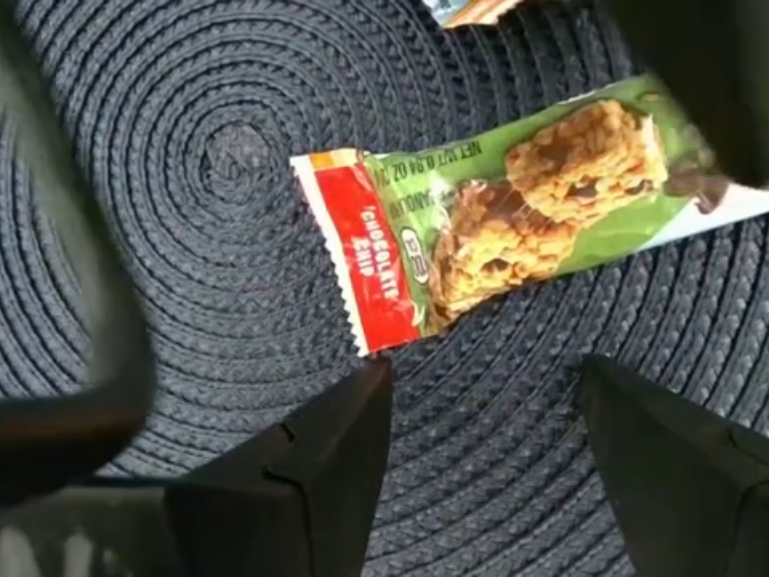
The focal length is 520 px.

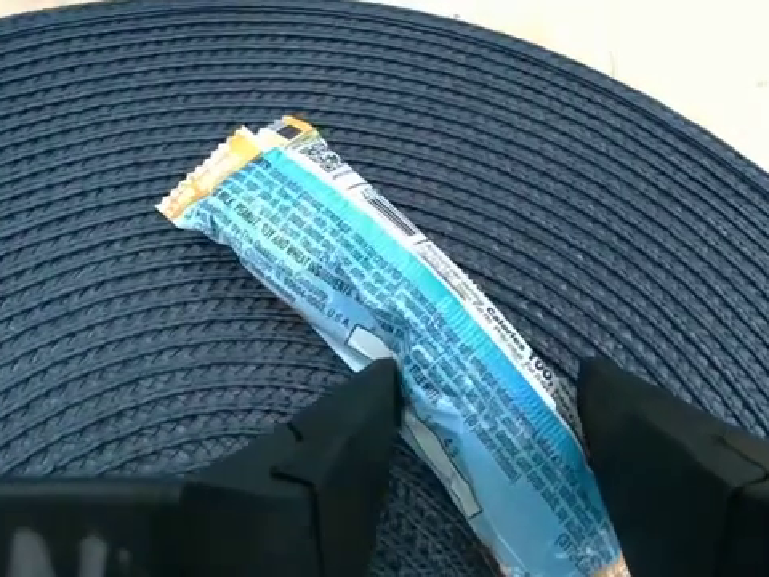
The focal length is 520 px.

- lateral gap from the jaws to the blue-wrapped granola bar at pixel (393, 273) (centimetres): 2.1 to the left
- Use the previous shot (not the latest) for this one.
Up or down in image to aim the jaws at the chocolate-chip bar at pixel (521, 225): up
